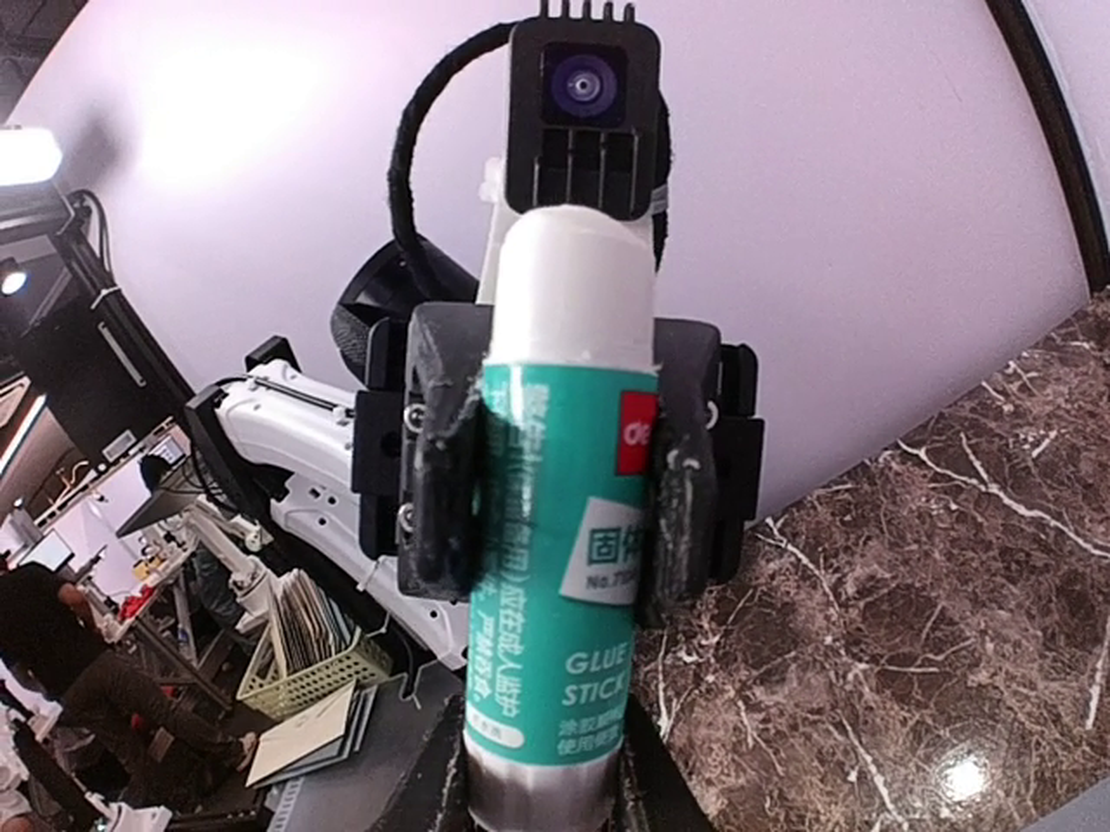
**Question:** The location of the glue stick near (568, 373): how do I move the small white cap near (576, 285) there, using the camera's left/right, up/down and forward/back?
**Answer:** left 1 millimetre, down 11 millimetres, back 2 millimetres

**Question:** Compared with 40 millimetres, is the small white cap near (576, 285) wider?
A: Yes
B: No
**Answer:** B

